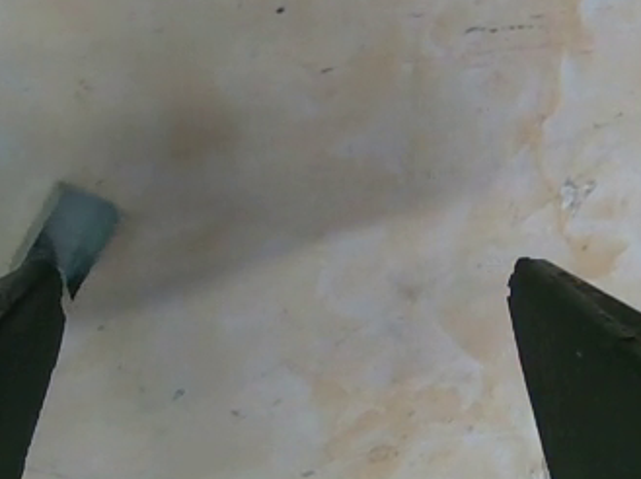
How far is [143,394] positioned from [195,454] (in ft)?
0.083

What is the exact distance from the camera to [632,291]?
232 mm

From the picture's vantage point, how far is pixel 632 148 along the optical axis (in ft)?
0.665

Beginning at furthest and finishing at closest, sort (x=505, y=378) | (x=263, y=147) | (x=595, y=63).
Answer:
(x=505, y=378) > (x=595, y=63) > (x=263, y=147)

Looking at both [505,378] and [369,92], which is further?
[505,378]

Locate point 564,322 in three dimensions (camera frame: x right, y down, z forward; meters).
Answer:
(0.038, 0.013, 0.122)

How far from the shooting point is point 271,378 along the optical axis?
0.189 metres

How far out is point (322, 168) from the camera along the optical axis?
0.543 feet

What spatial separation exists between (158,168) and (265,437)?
0.267 ft

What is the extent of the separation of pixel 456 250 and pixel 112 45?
10.0 centimetres

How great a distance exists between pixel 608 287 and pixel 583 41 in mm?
81

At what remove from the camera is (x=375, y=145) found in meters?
0.168

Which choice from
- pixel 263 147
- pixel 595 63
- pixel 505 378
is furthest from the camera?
pixel 505 378

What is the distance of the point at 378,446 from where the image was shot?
0.712ft

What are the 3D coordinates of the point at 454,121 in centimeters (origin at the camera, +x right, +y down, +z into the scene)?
(3.1, -2.7, 17.4)

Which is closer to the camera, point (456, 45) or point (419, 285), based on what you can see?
point (456, 45)

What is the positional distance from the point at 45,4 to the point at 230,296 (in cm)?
7.5

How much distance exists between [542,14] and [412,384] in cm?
10.2

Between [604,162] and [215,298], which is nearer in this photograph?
[215,298]

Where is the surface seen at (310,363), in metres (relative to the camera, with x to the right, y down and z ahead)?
(-0.002, 0.030, 0.191)

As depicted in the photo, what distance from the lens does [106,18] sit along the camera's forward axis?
13.1 cm

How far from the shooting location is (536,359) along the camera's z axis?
0.448ft

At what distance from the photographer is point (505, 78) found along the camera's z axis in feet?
0.571
